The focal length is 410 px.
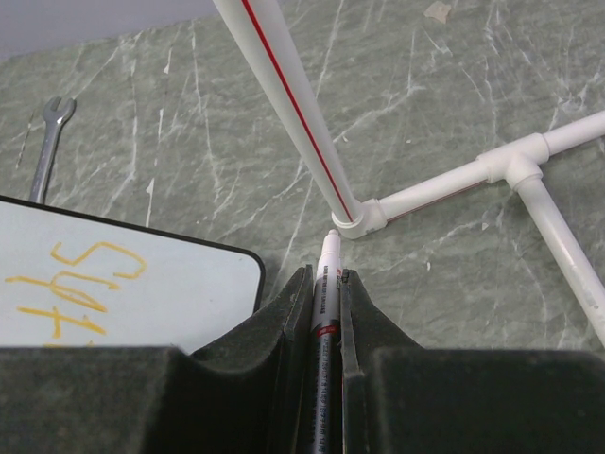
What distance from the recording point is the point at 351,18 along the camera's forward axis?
1.860 feet

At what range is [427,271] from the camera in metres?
0.421

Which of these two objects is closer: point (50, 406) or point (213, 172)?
point (50, 406)

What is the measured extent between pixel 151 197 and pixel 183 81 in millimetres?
181

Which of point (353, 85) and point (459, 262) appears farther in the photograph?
point (353, 85)

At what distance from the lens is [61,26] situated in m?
0.672

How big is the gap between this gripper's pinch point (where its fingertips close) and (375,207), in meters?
0.286

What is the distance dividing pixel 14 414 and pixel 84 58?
0.776m

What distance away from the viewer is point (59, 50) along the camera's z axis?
70.4 centimetres

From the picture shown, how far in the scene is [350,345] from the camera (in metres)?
0.082

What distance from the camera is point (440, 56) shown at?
0.508 metres

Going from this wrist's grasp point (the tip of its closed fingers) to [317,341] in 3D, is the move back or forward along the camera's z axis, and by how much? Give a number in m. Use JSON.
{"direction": "back", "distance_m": 0.041}

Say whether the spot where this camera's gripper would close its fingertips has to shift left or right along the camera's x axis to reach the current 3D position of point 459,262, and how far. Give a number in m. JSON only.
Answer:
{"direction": "right", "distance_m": 0.155}

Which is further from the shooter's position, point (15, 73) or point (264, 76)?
point (15, 73)

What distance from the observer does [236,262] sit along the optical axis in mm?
438

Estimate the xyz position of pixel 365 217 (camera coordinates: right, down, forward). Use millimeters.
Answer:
(65, -10, 418)

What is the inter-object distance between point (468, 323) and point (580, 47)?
36.3 cm

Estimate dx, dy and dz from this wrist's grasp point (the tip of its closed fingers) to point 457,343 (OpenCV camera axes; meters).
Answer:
(0.142, 0.097, 0.240)

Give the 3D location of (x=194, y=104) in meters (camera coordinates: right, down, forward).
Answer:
(-0.149, -0.171, 0.587)

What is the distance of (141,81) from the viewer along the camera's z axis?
629 mm

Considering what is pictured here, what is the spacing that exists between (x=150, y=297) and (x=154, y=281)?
1.6 cm

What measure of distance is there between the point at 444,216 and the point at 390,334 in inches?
14.84

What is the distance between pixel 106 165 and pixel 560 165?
0.575 m

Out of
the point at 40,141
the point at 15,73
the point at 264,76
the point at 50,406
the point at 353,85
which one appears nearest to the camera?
the point at 50,406

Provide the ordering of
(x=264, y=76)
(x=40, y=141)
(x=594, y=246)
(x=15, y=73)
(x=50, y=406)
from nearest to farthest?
(x=50, y=406), (x=264, y=76), (x=594, y=246), (x=40, y=141), (x=15, y=73)

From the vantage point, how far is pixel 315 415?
0.290 feet

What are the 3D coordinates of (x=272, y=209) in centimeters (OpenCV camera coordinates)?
(-3.4, -2.1, 49.6)
